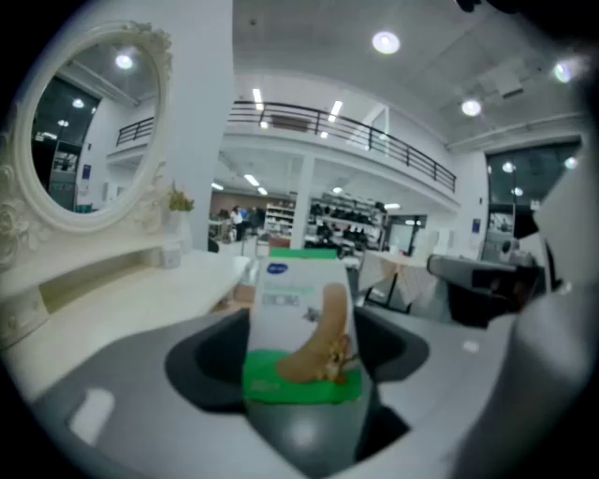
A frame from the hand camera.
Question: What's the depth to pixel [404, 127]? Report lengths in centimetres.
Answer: From where the picture was taken, pixel [404, 127] is about 291.6 cm away.

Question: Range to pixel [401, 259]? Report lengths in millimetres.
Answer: Along the camera's viewing axis, pixel [401, 259] is 1474 mm out.

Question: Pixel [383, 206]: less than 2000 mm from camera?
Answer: No.

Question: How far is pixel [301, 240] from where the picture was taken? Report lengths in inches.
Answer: Pixel [301, 240] sits 112.5 in from the camera.

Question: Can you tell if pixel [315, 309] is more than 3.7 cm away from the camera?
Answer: Yes.

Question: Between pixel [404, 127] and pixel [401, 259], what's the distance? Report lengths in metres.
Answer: Between pixel [404, 127] and pixel [401, 259], the distance is 4.263 m.

